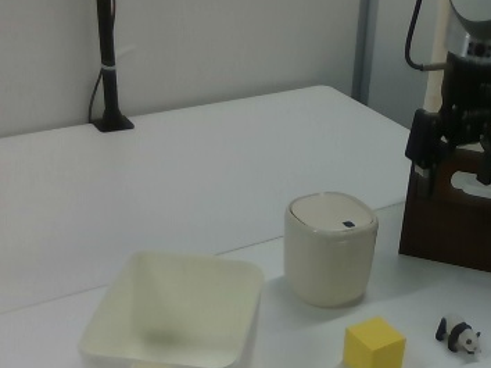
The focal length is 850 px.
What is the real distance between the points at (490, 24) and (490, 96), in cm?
17.6
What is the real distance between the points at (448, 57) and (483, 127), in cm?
9.1
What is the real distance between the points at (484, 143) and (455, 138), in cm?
7.8
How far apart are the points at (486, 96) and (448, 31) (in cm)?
8.2
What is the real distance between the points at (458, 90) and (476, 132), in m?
0.069
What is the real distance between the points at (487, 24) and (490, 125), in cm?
22.6
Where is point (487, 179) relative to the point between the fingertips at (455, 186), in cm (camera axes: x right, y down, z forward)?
4.1, -1.0, 1.2
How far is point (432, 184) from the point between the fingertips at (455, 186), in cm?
5.1
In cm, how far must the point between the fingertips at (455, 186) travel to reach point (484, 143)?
6.3
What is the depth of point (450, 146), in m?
0.979
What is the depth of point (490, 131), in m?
0.998
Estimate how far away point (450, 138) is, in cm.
98.6
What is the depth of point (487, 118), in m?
0.993
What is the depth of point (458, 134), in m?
0.975
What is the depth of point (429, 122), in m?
0.950
